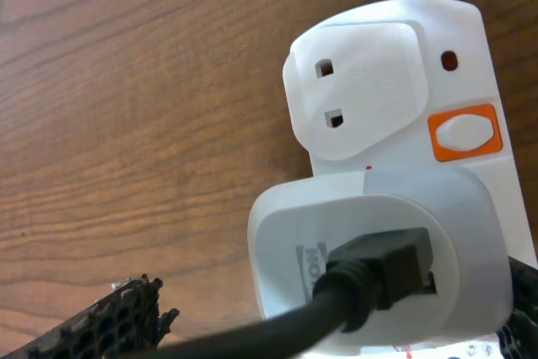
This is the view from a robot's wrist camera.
The approach depth from the fingertips to the white adapter near (400, 125) is about 2.9 centimetres.
Compared with the fingertips, the white adapter near (400, 125) sits off to the side by 3.0 centimetres to the right.
